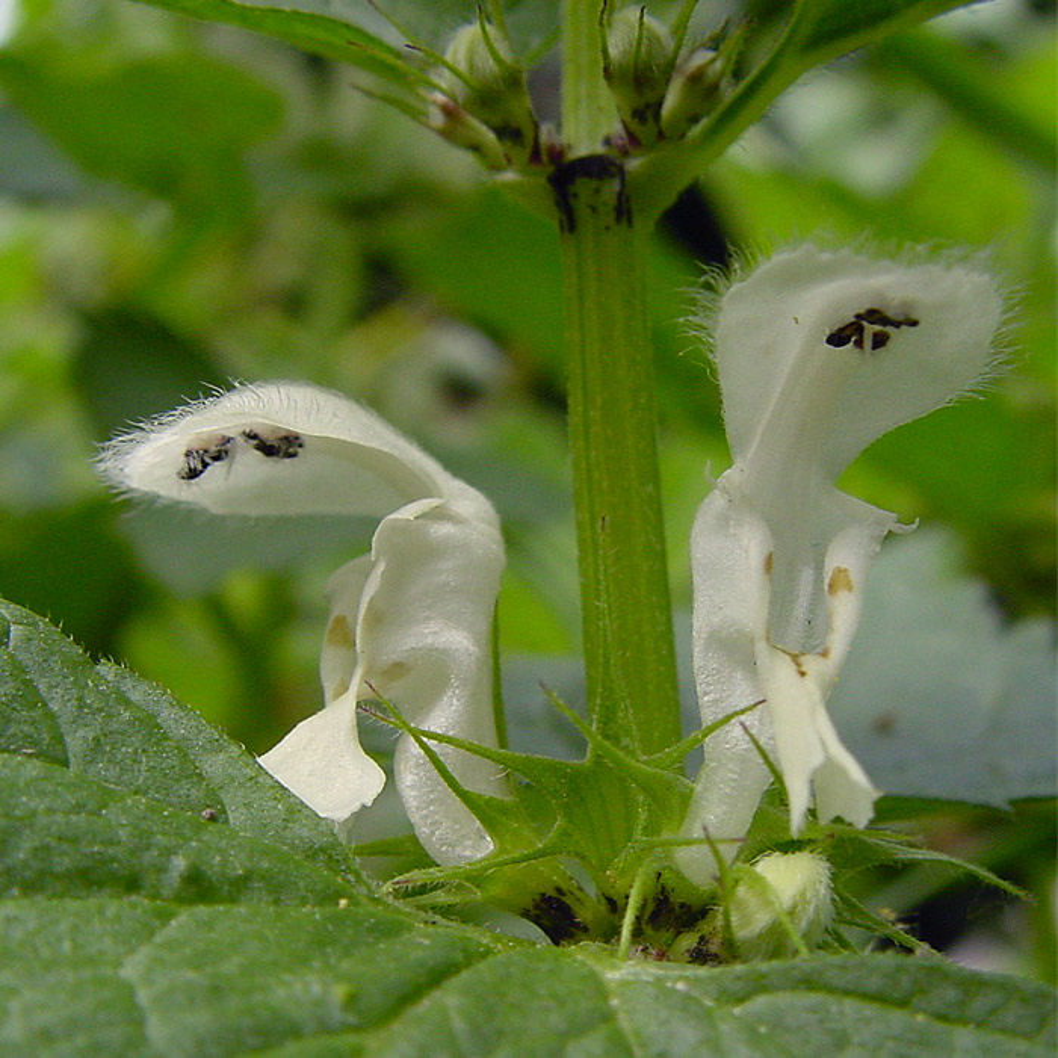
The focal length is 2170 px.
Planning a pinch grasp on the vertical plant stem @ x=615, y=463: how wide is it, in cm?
0.3 centimetres

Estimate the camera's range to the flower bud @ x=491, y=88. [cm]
8.0 centimetres

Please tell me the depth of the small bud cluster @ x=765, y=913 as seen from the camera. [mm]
70 millimetres

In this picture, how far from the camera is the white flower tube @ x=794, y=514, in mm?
80 millimetres

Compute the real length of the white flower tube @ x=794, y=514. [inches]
0.9 inches

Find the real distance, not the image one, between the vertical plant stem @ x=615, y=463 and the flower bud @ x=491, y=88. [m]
0.015 metres

